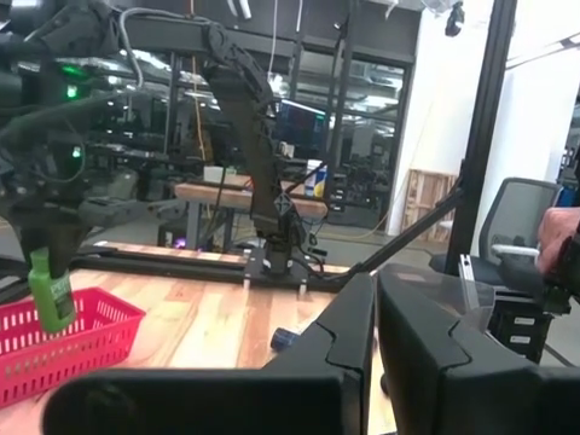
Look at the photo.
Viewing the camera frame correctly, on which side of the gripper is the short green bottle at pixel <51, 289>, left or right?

Left.

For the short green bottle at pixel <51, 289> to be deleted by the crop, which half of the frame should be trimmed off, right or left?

Left.

